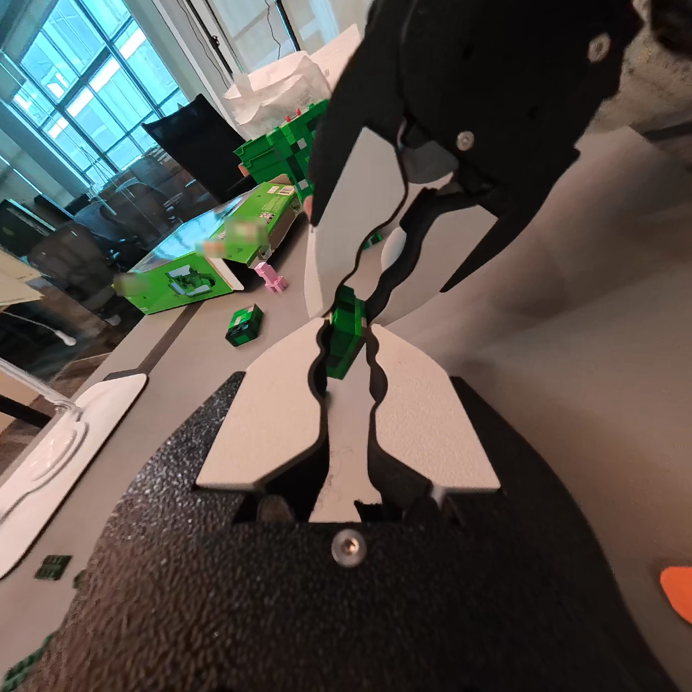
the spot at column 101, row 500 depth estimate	27 cm
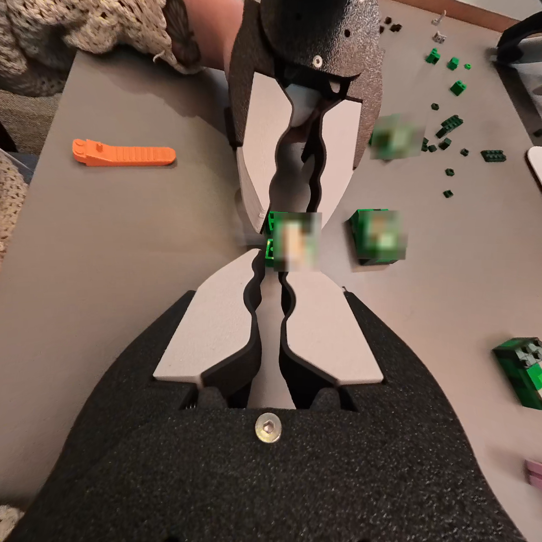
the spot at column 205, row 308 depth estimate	9 cm
